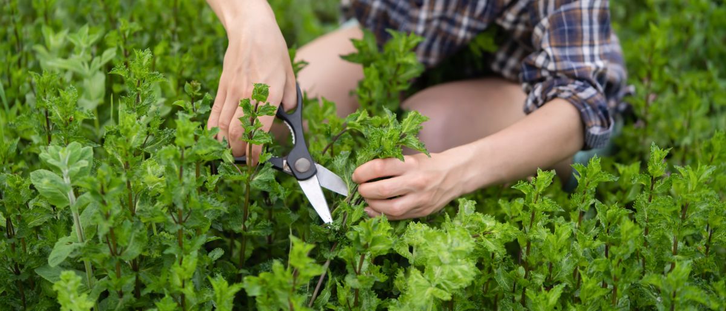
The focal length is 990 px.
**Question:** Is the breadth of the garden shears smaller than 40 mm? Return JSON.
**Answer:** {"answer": false}

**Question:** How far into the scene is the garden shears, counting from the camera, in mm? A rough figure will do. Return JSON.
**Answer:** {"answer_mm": 1051}

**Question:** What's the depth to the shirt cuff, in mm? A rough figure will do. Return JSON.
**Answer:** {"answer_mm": 1208}

